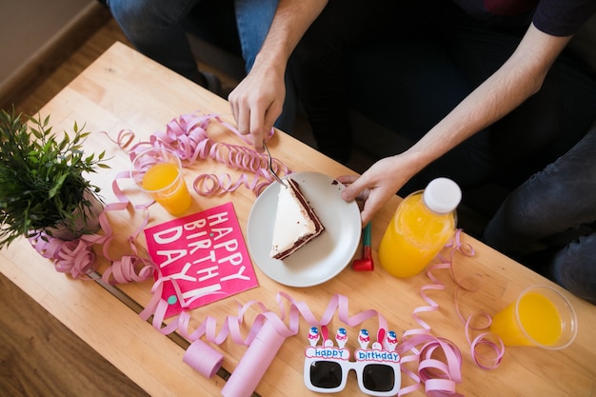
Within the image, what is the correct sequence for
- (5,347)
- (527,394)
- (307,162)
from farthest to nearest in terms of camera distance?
(5,347) → (307,162) → (527,394)

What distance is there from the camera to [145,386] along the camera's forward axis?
2.68 ft

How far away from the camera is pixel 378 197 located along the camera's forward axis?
2.91 feet

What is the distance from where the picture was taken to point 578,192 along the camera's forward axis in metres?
1.04

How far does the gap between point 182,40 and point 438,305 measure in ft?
4.12

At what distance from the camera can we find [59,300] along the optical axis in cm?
90

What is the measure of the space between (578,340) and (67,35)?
254 centimetres

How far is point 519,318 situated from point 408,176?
379 millimetres

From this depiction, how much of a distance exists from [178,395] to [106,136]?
2.37ft

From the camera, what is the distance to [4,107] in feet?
6.43

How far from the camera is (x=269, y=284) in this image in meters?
0.90

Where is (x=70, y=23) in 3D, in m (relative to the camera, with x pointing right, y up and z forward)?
(-1.24, 0.96, 2.07)

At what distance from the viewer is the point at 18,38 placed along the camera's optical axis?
188 cm

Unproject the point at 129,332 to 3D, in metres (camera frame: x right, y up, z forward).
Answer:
(-0.38, -0.31, 0.86)

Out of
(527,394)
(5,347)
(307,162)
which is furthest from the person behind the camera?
(5,347)

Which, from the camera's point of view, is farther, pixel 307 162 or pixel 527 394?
pixel 307 162

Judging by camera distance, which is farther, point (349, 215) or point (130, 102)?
point (130, 102)

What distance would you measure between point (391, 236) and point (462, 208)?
38.2 inches

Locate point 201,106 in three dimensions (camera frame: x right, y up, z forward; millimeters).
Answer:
(-284, 272, 1113)

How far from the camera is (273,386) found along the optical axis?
2.66 feet

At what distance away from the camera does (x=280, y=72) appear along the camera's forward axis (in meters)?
0.99

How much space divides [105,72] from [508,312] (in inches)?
49.9

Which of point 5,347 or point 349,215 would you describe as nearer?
point 349,215
